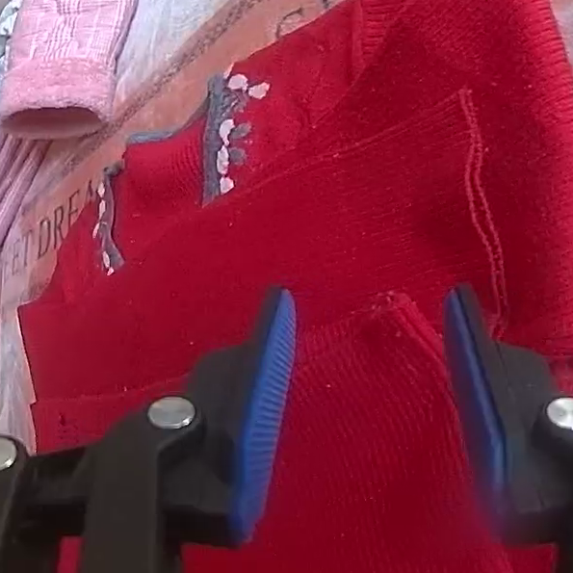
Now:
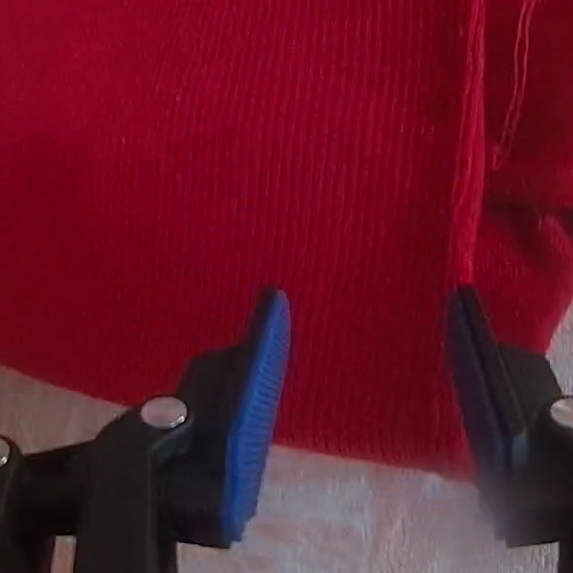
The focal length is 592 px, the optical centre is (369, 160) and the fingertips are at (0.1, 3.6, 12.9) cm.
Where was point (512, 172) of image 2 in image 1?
[511, 339]
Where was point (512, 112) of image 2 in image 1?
[497, 276]
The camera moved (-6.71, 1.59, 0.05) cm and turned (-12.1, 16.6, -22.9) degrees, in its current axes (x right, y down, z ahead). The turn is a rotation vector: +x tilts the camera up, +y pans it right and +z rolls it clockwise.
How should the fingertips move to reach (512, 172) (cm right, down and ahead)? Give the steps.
In image 1: (511, 339)
Lens distortion: large, but it mostly cancels out here
With the camera's turn undone = (511, 339) rotated by (12.1, -16.6, 22.9) degrees = (286, 215)
Shift in x = 286 - 512 = -226 px
Pixels from centre = 286 - 369 = -83 px
Depth = (focal length * move right - pixels from centre * move ahead) / shift = (592 * (-6.71) - (-83) * 0.05) / (-226) = (-3972.32 - (-4.15)) / (-226) = -3968.17 / (-226) = 17.6 cm
Right of the camera ≈ 4.4 cm
Down from the camera ≈ 0.4 cm
From the fingertips = (right, down, depth) - fingertips = (4.4, 0.4, 17.6) - (0.1, 3.6, 12.9) = (4.3, -3.2, 4.7) cm
Would the fingertips close on that exact spot? no
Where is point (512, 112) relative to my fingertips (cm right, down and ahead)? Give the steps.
In image 1: (497, 276)
Lens distortion: small
With the camera's turn undone = (497, 276) rotated by (12.1, -16.6, 22.9) degrees = (298, 157)
Shift in x = 298 - 512 = -214 px
Pixels from centre = 298 - 369 = -71 px
Depth = (focal length * move right - pixels from centre * move ahead) / shift = (592 * (-6.71) - (-71) * 0.05) / (-214) = (-3972.32 - (-3.55)) / (-214) = -3968.77 / (-214) = 18.5 cm
Right of the camera = (x - centre x) * depth / focal length = (512 - 369) * 18.5 / 592 = 4.5 cm
Down from the camera = (y - centre y) * depth / focal length = (112 - 160) * 18.5 / 592 = -1.5 cm
From the fingertips = (right, down, depth) - fingertips = (4.5, -1.5, 18.5) - (0.1, 3.6, 12.9) = (4.4, -5.1, 5.6) cm
Would the fingertips close on that exact spot? no
